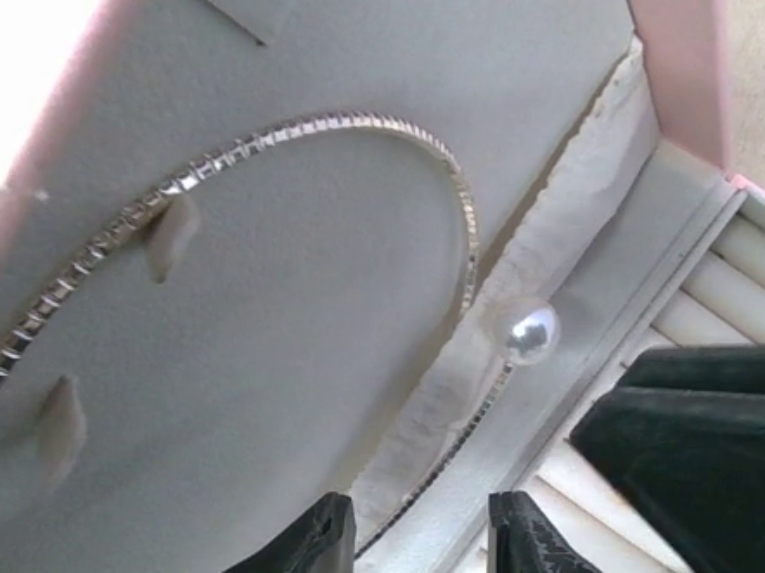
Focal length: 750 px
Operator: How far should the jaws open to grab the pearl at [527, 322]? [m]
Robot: ~0.018m
